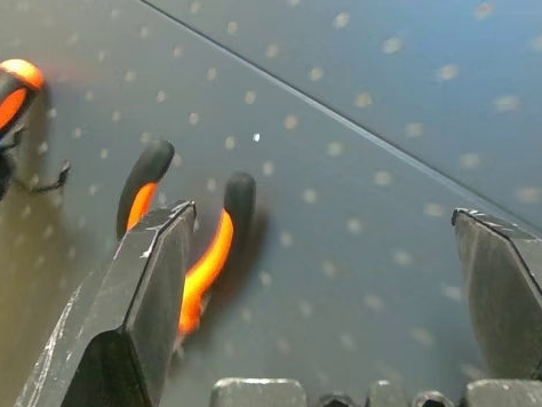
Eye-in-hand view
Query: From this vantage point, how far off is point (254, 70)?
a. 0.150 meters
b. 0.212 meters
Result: b.
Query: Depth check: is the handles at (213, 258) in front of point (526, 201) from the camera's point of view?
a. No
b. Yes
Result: a.
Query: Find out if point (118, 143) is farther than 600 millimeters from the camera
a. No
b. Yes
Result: a.
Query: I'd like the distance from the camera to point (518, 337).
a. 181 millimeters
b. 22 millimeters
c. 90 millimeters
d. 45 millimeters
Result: c.
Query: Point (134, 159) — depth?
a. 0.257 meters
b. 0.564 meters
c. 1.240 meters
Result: a.
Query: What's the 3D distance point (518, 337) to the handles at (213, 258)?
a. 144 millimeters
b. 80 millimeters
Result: a.
